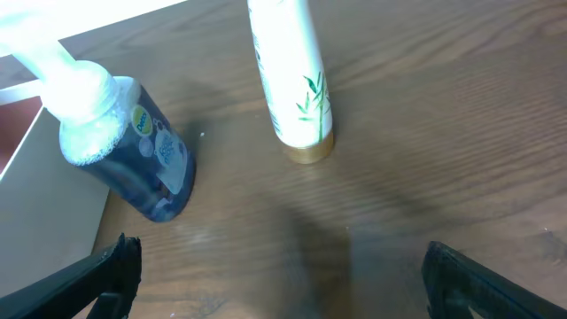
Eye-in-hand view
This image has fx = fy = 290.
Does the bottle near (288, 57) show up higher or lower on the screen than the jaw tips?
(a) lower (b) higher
(b)
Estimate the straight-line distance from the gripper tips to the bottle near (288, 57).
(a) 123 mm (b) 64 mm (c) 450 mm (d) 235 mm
(a)
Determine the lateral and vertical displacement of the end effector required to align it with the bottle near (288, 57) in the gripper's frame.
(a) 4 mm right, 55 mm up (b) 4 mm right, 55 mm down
(a)
